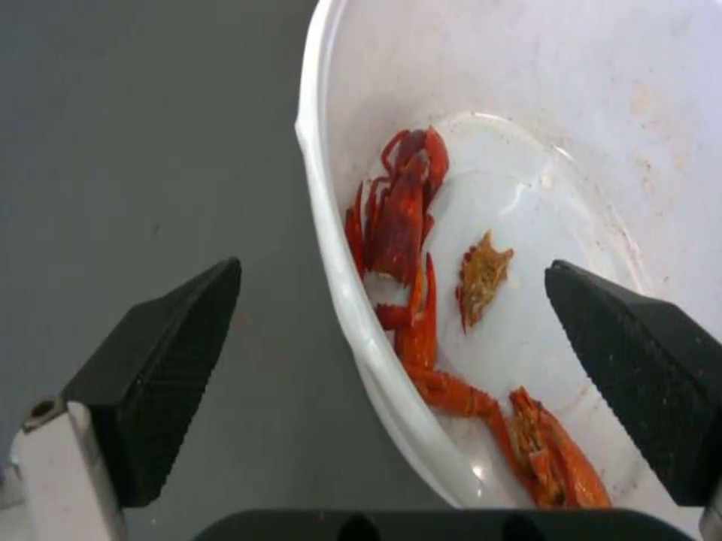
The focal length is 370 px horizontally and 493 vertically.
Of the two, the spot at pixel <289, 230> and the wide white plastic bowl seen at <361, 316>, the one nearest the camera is the wide white plastic bowl seen at <361, 316>.
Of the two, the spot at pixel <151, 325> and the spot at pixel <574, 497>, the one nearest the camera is the spot at pixel <151, 325>.
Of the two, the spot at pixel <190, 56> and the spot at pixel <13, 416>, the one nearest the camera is the spot at pixel <13, 416>.
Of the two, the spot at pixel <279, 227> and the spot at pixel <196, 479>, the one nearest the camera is the spot at pixel <196, 479>.
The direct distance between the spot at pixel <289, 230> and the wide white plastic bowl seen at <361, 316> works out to 11 centimeters.
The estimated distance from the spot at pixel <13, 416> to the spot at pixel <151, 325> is 11 centimeters.
